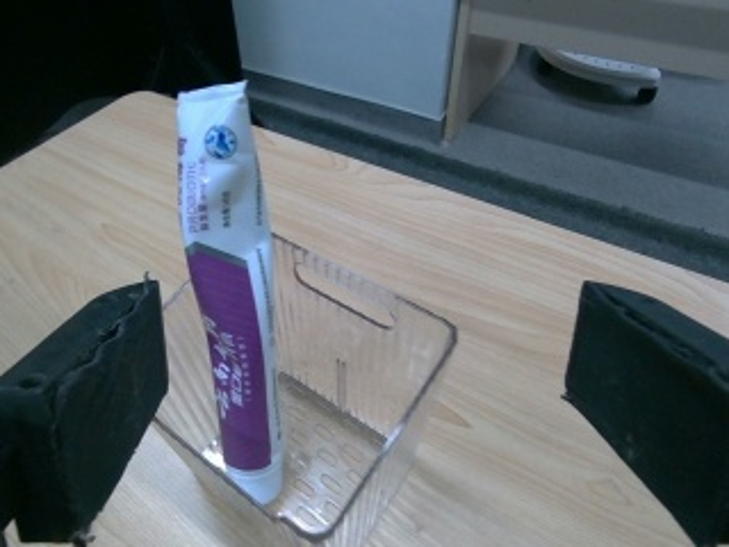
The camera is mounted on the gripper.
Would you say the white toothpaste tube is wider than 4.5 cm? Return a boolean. False
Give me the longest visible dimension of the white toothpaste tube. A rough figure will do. 19 cm
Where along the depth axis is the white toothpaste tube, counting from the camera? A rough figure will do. 21 cm
